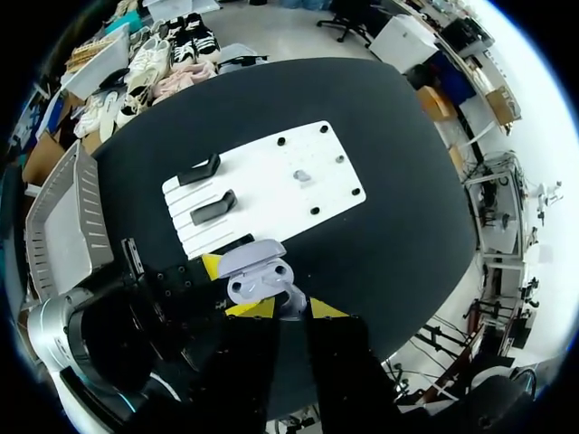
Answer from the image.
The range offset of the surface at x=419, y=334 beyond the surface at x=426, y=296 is 57.4 cm.
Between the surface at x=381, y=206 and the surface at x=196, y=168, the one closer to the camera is the surface at x=196, y=168.
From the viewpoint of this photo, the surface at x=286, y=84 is 29.7 cm away.
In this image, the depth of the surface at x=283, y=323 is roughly 28.1 cm.
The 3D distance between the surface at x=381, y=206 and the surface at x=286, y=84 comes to 29.9 cm.
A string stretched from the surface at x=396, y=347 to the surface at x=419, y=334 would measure 96.0 cm.
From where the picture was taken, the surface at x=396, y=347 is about 33.0 cm away.
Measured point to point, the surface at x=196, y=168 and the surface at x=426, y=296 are 52.5 cm apart.
